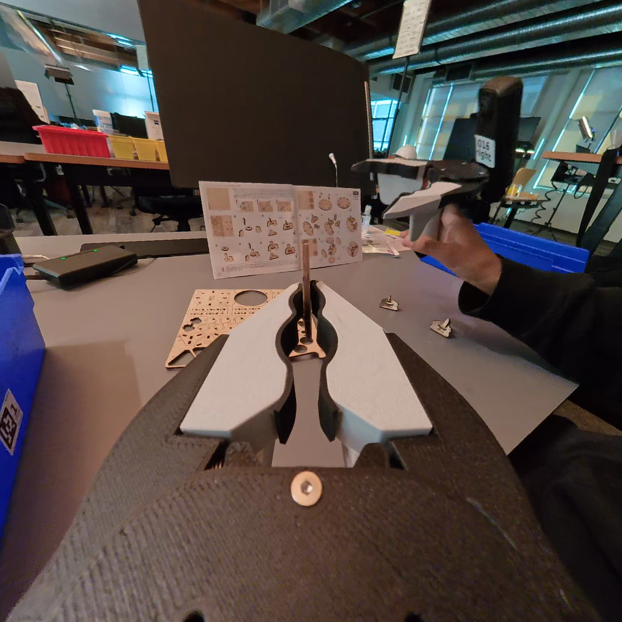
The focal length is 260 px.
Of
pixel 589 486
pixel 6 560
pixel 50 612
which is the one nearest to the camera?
pixel 50 612

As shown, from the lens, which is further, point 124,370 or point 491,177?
point 491,177

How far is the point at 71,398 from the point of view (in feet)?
0.791

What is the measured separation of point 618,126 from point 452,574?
7.848 meters

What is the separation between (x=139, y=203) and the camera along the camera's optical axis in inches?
77.07

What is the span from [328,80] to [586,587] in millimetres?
788

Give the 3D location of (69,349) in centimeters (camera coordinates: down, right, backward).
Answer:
(4.3, -27.1, -29.3)

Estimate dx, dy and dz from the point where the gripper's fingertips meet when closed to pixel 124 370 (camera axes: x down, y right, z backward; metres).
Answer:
(0.078, -0.197, -0.123)

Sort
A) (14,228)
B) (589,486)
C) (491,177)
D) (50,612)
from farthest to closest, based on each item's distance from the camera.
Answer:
(14,228) → (491,177) → (589,486) → (50,612)

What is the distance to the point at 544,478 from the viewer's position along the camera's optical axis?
23.6 centimetres

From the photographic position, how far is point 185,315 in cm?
37.5

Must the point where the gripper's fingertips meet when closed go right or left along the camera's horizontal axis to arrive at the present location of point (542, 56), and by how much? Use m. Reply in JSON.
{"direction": "right", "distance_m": 4.124}

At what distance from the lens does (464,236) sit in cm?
32.9

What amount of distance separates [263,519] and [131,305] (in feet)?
1.384

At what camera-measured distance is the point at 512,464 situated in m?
0.249

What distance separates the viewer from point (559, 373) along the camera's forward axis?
1.182 ft

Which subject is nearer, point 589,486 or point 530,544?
point 530,544

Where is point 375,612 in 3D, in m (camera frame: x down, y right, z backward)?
(0.043, 0.009, -0.037)

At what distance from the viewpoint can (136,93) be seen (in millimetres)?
4776

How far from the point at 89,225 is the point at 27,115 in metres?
1.283

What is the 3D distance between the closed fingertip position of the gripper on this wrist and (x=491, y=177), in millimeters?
304

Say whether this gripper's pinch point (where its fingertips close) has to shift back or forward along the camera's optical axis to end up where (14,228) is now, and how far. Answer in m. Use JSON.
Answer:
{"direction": "forward", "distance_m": 0.294}

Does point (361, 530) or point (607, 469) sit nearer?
point (361, 530)

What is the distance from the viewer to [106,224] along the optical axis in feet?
8.683

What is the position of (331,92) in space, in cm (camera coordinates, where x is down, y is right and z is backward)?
(-47.1, 4.5, -56.2)

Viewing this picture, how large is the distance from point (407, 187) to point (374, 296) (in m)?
0.195

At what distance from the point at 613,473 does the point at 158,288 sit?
58.2cm
